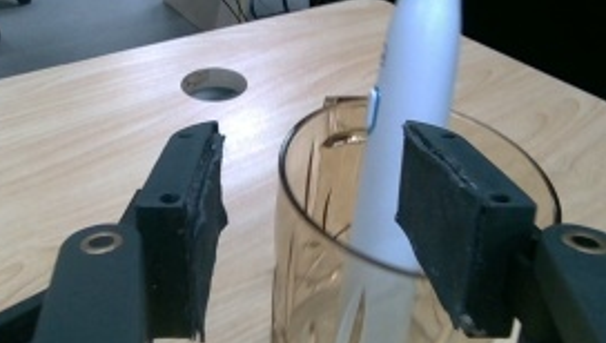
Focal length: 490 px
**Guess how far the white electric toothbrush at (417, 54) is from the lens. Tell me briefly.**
Somewhere near 0.149 m.

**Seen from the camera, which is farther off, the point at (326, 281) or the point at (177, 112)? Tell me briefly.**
Looks like the point at (177, 112).

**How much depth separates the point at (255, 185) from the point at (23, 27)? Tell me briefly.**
1.253 m behind.

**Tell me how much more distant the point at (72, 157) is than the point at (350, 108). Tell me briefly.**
by 0.109 m

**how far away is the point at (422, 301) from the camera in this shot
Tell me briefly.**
It's about 0.109 m away.

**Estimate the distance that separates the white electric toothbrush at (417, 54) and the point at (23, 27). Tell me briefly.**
Roughly 1.754 m.

